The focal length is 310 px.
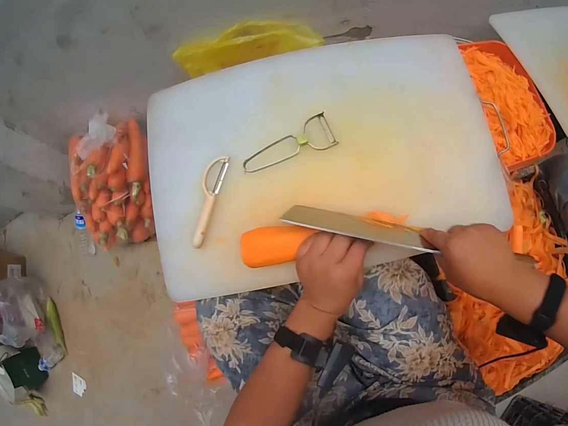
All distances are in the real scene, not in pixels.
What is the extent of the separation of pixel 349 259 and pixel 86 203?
0.745 m

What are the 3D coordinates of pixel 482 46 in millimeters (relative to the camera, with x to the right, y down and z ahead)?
(438, -395, 541)

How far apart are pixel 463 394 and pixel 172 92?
0.684 metres

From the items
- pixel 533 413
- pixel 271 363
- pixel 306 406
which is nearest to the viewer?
pixel 271 363

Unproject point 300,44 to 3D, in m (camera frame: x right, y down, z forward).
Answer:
(0.023, -0.372, 0.624)

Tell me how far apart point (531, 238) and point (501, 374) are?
1.033 ft

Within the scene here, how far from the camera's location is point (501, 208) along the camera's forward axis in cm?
39.0

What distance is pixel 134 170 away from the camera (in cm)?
77.5

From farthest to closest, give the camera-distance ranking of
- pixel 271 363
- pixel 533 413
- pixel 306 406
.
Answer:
1. pixel 533 413
2. pixel 306 406
3. pixel 271 363

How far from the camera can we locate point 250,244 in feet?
1.318

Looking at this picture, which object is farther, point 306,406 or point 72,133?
point 72,133

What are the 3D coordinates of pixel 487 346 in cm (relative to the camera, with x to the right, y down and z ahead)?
(39.2, 27.0, 48.3)

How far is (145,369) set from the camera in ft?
2.871

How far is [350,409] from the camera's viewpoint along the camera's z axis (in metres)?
0.413

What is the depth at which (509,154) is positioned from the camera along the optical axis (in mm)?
501

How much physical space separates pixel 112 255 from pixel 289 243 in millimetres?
843

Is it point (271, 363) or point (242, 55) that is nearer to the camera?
point (271, 363)

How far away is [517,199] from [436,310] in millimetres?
329

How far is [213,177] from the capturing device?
0.465 meters

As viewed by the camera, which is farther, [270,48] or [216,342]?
[270,48]

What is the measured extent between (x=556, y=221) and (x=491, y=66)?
15.44 inches

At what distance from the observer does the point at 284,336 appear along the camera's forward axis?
14.77 inches

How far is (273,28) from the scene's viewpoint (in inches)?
24.81
